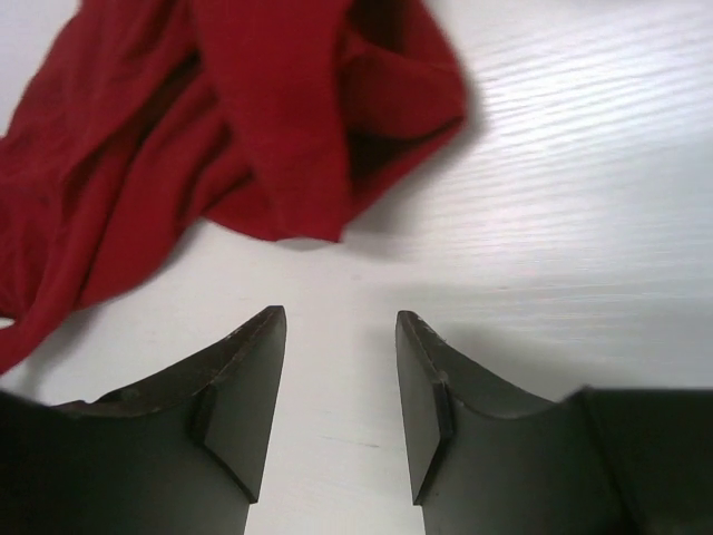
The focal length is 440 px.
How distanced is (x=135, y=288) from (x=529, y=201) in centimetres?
26.4

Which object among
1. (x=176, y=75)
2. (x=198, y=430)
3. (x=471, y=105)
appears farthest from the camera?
(x=176, y=75)

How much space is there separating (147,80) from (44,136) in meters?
0.12

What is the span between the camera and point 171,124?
0.761ft

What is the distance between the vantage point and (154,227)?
0.26 meters

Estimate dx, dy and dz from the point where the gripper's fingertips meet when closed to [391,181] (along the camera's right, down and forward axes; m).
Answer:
(0.020, -0.054, 0.026)

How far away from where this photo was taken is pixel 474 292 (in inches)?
6.87

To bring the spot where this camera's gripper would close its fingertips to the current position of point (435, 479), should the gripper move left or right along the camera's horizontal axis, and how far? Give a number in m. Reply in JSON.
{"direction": "right", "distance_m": 0.022}

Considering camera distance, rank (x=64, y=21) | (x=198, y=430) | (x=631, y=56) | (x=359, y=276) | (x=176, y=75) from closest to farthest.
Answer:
(x=198, y=430), (x=631, y=56), (x=359, y=276), (x=176, y=75), (x=64, y=21)

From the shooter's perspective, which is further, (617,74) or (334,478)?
(334,478)

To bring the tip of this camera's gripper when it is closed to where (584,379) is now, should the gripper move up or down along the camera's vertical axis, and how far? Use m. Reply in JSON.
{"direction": "down", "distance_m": 0.021}

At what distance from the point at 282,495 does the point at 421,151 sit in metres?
0.20

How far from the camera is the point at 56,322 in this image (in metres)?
0.33

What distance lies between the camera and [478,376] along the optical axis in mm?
89

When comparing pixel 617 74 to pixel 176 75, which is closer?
pixel 617 74

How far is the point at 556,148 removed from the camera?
153 millimetres

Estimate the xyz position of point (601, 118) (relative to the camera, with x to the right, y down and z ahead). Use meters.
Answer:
(0.082, -0.052, 0.145)

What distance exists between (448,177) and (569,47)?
0.06m

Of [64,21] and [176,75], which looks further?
[64,21]

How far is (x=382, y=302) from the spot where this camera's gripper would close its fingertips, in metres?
0.05

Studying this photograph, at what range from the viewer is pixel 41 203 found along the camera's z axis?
0.30m

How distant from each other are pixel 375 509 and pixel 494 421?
18.9cm

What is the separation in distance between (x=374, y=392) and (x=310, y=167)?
4.30 inches

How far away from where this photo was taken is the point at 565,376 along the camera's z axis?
0.521 feet

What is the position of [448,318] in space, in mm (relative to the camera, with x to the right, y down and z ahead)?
(38, 18, 181)

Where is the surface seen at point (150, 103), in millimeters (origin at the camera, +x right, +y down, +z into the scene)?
(-115, -95, 241)

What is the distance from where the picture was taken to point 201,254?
262 millimetres
